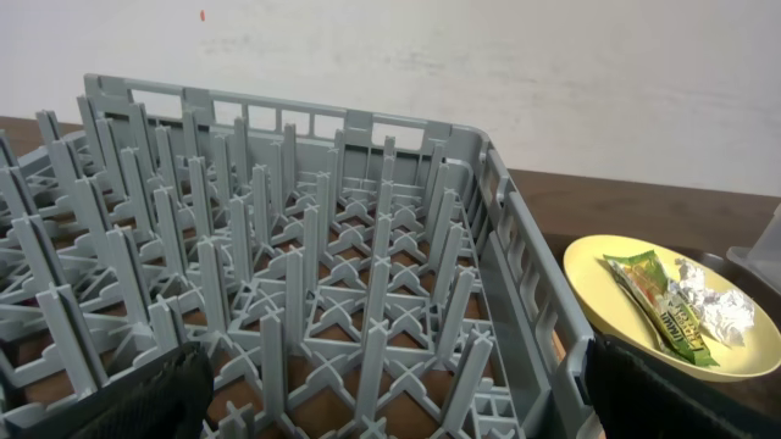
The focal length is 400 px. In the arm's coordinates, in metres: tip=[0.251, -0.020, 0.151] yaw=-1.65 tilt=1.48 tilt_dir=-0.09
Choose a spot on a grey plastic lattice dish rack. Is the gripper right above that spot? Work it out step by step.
Grey plastic lattice dish rack: pixel (334, 251)
Where the gripper would land: below the picture
Error right in the picture ≈ -0.033 m
Error up in the picture ≈ 0.245 m
Picture right, in the arm's axes = (cos(yaw), sin(yaw)) = (cos(-1.65), sin(-1.65)) = (-0.079, -0.997)
Picture up, in the arm's axes = (-sin(yaw), cos(yaw)) = (0.997, -0.079)
Move = error right · picture right + error up · picture up = -0.033 · (-0.079, -0.997) + 0.245 · (0.997, -0.079) = (0.247, 0.014) m
Target = tip + move = (0.251, -0.020) + (0.247, 0.014) = (0.498, -0.006) m
Distance to move = √(0.247² + 0.014²) = 0.247 m
Lined up (within 0.02 m)? 0.247 ≥ 0.02, so no
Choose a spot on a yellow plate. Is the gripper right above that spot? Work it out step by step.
Yellow plate: pixel (614, 315)
Where the gripper would land: below the picture
Error right in the picture ≈ 0.226 m
Error up in the picture ≈ 0.199 m
Picture right, in the arm's axes = (cos(yaw), sin(yaw)) = (cos(-1.65), sin(-1.65)) = (-0.079, -0.997)
Picture up, in the arm's axes = (-sin(yaw), cos(yaw)) = (0.997, -0.079)
Move = error right · picture right + error up · picture up = 0.226 · (-0.079, -0.997) + 0.199 · (0.997, -0.079) = (0.181, -0.241) m
Target = tip + move = (0.251, -0.020) + (0.181, -0.241) = (0.432, -0.261) m
Distance to move = √(0.181² + (-0.241)²) = 0.301 m
Lined up (within 0.02 m)? 0.301 ≥ 0.02, so no
